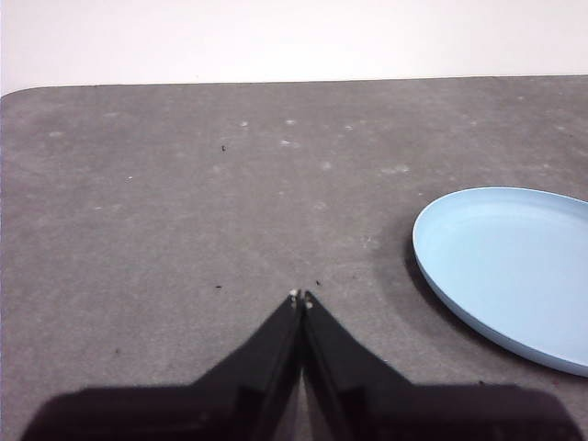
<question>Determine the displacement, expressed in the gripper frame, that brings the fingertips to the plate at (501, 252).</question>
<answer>16.3 centimeters right; 7.1 centimeters down; 19.6 centimeters forward</answer>
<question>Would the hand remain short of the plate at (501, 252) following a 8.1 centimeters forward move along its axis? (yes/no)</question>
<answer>yes</answer>
